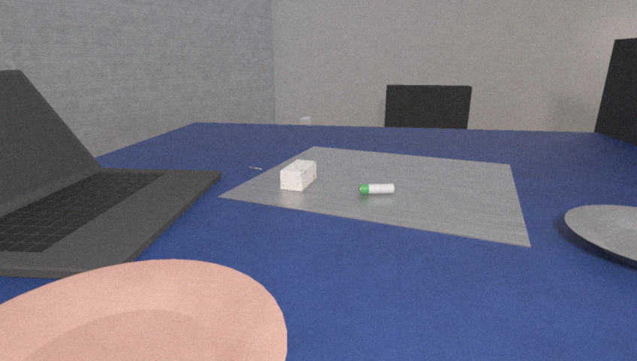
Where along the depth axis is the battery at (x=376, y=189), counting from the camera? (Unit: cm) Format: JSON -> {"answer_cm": 54.9}
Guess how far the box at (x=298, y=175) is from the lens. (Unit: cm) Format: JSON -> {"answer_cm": 55.9}
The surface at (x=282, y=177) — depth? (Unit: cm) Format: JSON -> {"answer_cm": 56.8}
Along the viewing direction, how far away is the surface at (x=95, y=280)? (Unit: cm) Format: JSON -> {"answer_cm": 31.0}
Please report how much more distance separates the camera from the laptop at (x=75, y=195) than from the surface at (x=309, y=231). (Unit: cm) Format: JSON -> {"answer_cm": 8.0}
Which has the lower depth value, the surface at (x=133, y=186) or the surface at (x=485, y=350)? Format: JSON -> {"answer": "surface at (x=485, y=350)"}
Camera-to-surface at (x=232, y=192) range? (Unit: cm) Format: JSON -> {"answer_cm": 56.0}
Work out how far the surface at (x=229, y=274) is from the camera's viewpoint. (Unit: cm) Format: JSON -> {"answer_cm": 31.4}
